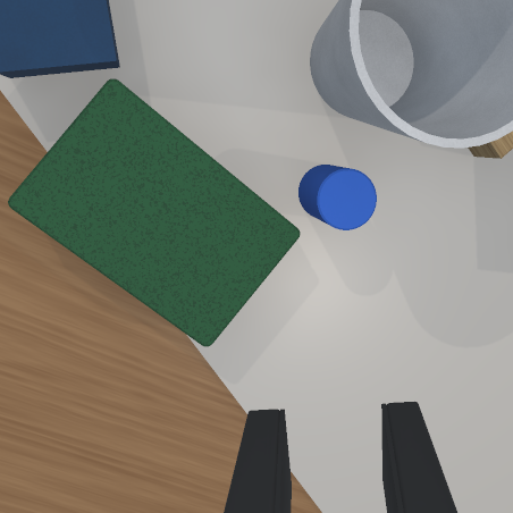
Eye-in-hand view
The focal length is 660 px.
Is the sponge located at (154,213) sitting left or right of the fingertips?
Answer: left
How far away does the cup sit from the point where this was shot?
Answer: ~0.290 m
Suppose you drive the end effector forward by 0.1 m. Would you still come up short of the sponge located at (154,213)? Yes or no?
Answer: yes
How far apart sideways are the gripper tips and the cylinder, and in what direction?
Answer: right 0.008 m
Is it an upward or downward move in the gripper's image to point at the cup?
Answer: up
